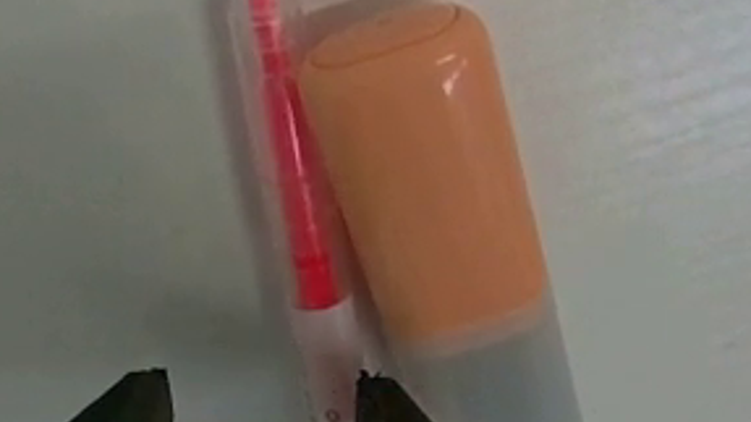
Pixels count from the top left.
Find the depth of the pink marker. (Unit: m) Leave out the unit. 0.129
Find the depth of the orange cap. (Unit: m) Leave out the unit. 0.122
will need to grip the orange cap, how wide is it
(Unit: m) Leave out the unit. 0.023
distance the orange cap at [404, 95] and the pink marker at [265, 19]
(Unit: m) Leave out the unit. 0.021
